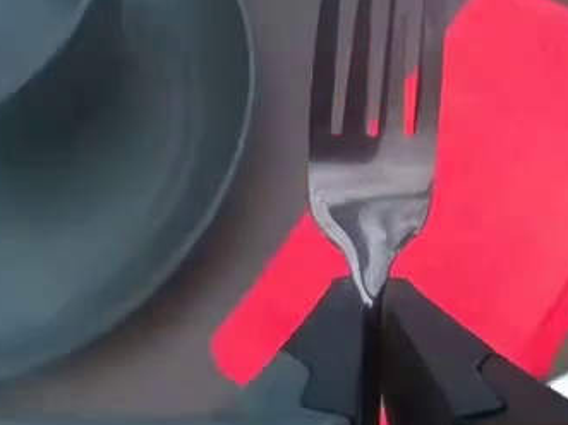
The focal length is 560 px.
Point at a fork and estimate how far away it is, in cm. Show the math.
Position in the image: (373, 165)
Opposite edges: (314, 216), (422, 224)
Apparent size = sqrt((422 - 314)^2 + (224 - 216)^2) = 108 px
Actual size ≈ 2.0 cm
Depth = focal length * actual size / apparent size = 560 * 2.0 / 108 = 10.4 cm
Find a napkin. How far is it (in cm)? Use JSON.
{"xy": [567, 108], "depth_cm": 26.7}
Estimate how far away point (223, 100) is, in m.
0.260
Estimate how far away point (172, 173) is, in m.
0.259
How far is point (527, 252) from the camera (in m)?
0.246
